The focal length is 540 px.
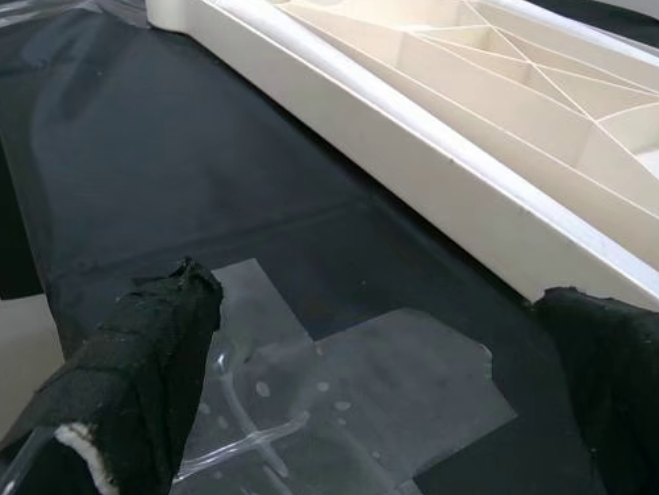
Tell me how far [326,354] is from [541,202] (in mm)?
107

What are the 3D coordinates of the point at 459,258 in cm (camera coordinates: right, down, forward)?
(5.6, 0.5, 22.6)

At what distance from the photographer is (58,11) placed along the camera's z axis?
408mm

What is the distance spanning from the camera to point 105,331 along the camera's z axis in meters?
0.074

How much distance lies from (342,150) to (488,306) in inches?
4.68

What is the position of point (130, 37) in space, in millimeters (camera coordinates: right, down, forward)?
(-140, -148, 377)

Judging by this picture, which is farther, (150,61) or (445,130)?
(150,61)

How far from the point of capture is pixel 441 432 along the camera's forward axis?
159 mm

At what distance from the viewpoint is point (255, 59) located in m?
0.330

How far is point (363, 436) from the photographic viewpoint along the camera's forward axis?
156 mm

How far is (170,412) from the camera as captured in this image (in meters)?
0.078

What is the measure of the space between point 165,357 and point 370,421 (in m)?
0.098

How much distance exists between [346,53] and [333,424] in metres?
0.247

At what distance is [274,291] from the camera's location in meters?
0.197

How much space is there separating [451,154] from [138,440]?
0.610 feet

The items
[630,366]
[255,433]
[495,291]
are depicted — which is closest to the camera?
[630,366]

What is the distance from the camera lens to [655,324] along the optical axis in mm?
77

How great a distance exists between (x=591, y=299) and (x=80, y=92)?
0.974ft

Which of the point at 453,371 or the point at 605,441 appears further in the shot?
the point at 453,371

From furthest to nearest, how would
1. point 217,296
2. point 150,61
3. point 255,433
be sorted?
1. point 150,61
2. point 255,433
3. point 217,296

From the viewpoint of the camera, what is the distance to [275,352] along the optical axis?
17.6cm

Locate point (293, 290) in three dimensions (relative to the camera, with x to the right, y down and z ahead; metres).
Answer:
(-0.013, 0.016, 0.199)

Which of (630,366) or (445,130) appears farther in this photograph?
(445,130)
